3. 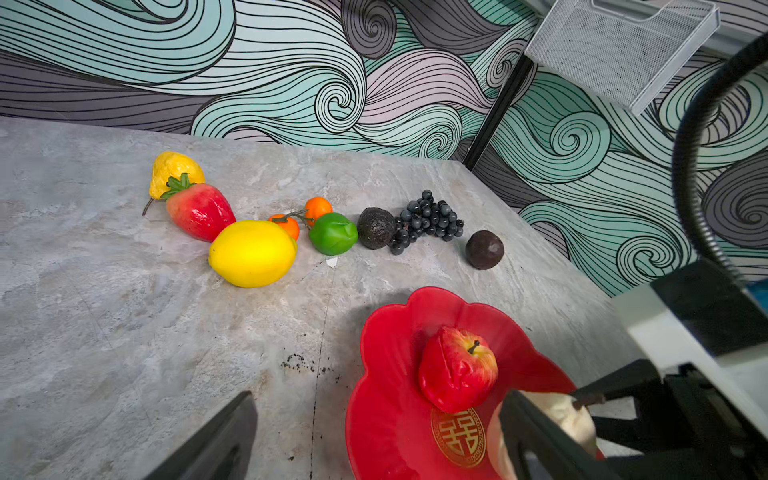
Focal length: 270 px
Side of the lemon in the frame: left.
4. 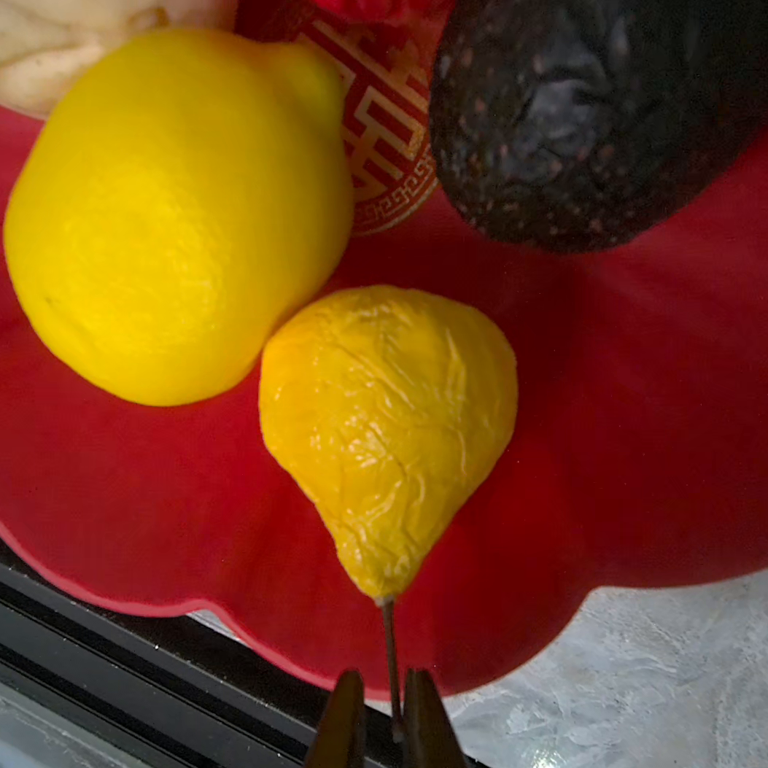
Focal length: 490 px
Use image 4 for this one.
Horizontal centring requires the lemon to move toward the right.
